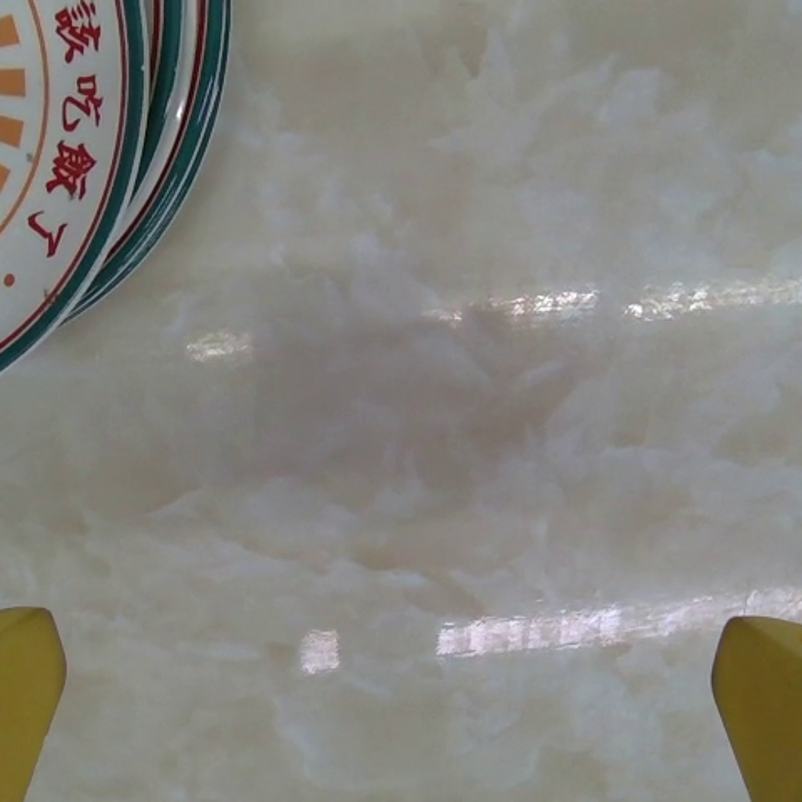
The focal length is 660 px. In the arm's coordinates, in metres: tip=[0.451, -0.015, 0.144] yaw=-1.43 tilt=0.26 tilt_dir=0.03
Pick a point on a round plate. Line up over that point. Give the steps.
Round plate: at (5, 104)
Spot straight below the gripper: (377, 434)
Error right in the image: about -0.095 m
Error up in the image: about 0.094 m
Image right, in the arm's axes = (cos(yaw), sin(yaw)) = (cos(-1.43), sin(-1.43)) = (0.140, -0.990)
Image up, in the arm's axes = (-sin(yaw), cos(yaw)) = (0.990, 0.140)
Move = error right * image right + error up * image up = -0.095 * (0.140, -0.990) + 0.094 * (0.990, 0.140) = (0.080, 0.107) m
Goal = tip + move = (0.451, -0.015) + (0.080, 0.107) = (0.531, 0.092) m
Length of the move = sqrt(0.080^2 + 0.107^2) = 0.134 m
Lined up already (within 0.02 m)? 0.134 >= 0.02, so no
